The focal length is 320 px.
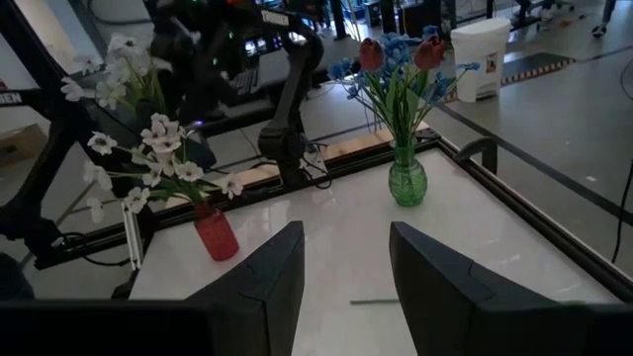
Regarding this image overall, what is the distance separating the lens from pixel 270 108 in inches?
44.81

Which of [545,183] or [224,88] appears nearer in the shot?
[224,88]

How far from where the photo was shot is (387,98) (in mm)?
508

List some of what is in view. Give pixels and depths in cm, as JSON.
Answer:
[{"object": "red vase", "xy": [216, 235], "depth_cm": 59.8}]

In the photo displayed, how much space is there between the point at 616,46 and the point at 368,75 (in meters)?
4.25

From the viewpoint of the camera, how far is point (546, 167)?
77.92 inches

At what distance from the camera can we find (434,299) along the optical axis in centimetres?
7.1

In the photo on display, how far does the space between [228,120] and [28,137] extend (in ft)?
14.57

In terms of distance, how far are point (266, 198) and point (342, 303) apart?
0.36 metres

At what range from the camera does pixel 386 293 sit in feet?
1.58

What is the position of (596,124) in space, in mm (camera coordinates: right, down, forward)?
(1983, -386, 2241)

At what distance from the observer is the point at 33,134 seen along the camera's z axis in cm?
403.6

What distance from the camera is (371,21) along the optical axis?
4.84 meters

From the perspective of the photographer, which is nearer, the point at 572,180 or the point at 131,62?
the point at 131,62

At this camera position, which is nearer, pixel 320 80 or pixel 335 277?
pixel 335 277

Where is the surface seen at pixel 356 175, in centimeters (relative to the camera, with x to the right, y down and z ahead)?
(9.0, -0.6, 77.5)

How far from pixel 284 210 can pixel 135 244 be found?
12.92 inches

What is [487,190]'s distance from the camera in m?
0.62
